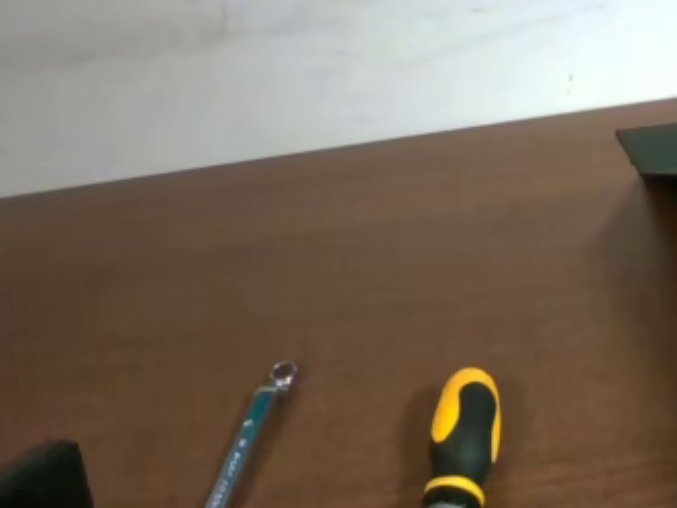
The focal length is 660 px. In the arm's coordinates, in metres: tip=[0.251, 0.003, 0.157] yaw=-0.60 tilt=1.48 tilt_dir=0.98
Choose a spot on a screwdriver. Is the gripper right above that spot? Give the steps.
Screwdriver: at (463, 433)
Going straight down, the gripper lands: below the image
Offset right in the image ≈ 0.007 m
Offset up in the image ≈ 0.132 m
Image right, in the arm's axes = (cos(yaw), sin(yaw)) = (cos(-0.60), sin(-0.60)) = (0.825, -0.565)
Image up, in the arm's axes = (-sin(yaw), cos(yaw)) = (0.565, 0.825)
Move = offset right × image right + offset up × image up = 0.007 × (0.825, -0.565) + 0.132 × (0.565, 0.825) = (0.080, 0.105) m
New position = tip + move = (0.251, 0.003) + (0.080, 0.105) = (0.331, 0.108) m
Distance to move = √(0.080² + 0.105²) = 0.132 m
Lined up (within 0.02 m)? 0.132 ≥ 0.02, so no
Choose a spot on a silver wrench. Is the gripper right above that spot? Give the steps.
Silver wrench: at (282, 378)
Going straight down, the gripper lands: below the image
Offset right in the image ≈ -0.088 m
Offset up in the image ≈ 0.204 m
Image right, in the arm's axes = (cos(yaw), sin(yaw)) = (cos(-0.60), sin(-0.60)) = (0.825, -0.565)
Image up, in the arm's axes = (-sin(yaw), cos(yaw)) = (0.565, 0.825)
Move = offset right × image right + offset up × image up = -0.088 × (0.825, -0.565) + 0.204 × (0.565, 0.825) = (0.043, 0.218) m
New position = tip + move = (0.251, 0.003) + (0.043, 0.218) = (0.294, 0.221) m
Distance to move = √(0.043² + 0.218²) = 0.222 m
Lined up (within 0.02 m)? 0.222 ≥ 0.02, so no
